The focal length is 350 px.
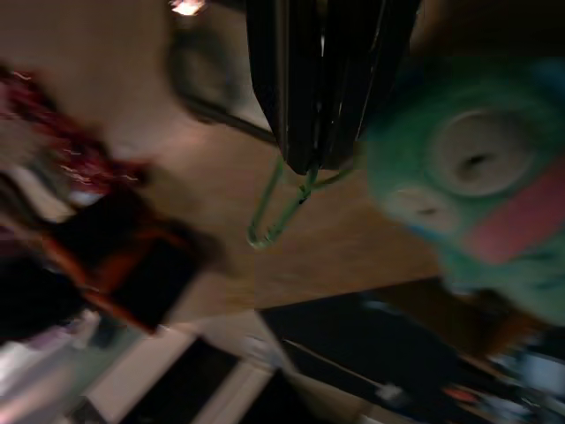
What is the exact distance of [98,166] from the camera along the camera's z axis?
0.363 metres

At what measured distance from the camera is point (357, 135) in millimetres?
83

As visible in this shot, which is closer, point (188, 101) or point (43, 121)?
point (188, 101)

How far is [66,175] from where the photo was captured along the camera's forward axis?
42.7 centimetres

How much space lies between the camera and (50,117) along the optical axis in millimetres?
353

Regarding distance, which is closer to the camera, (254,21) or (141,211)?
(254,21)

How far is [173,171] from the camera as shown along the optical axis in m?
0.316

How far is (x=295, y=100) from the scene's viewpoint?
72 mm

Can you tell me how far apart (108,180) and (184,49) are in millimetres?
215

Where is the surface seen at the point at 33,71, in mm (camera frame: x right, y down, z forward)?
(-242, -142, 337)

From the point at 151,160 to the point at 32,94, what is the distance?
0.482 ft

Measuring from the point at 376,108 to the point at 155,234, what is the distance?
34.6 cm

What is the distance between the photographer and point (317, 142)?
88 millimetres

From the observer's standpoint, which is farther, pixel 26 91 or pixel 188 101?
pixel 26 91

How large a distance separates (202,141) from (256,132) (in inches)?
2.38

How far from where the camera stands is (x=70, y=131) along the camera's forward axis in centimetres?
35.4

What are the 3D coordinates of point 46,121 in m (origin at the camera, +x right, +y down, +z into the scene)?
(-0.247, -0.101, 0.362)
